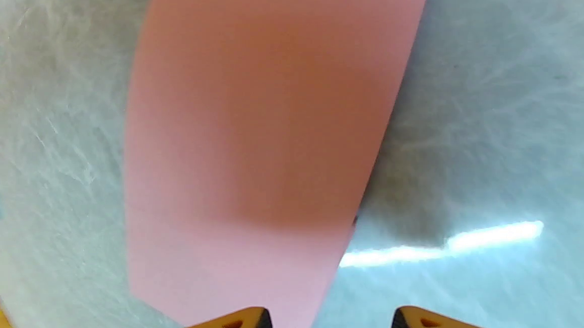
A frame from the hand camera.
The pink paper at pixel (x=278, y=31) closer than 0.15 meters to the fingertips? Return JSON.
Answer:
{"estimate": true}
